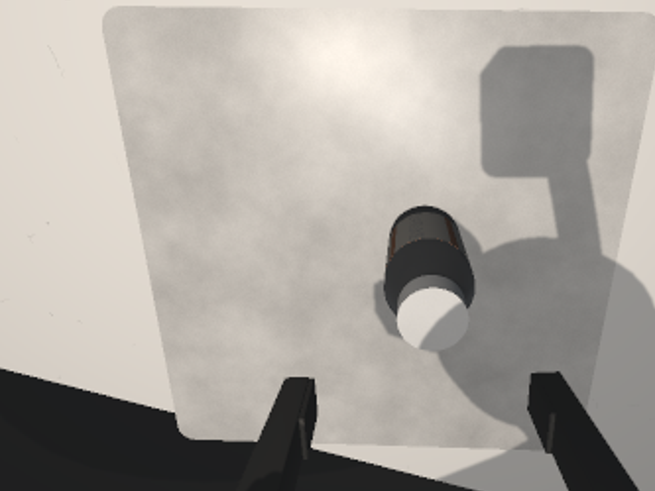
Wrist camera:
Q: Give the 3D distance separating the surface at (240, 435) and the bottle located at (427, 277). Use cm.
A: 23.5 centimeters
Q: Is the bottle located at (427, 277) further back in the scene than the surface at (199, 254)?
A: no
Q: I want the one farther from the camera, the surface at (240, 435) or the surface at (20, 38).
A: the surface at (240, 435)
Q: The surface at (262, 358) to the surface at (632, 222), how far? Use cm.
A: 25.7 centimeters
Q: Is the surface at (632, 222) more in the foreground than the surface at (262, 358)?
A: yes
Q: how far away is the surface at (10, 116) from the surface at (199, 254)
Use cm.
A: 13.0 centimeters
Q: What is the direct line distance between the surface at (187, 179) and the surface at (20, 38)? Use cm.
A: 11.2 centimeters
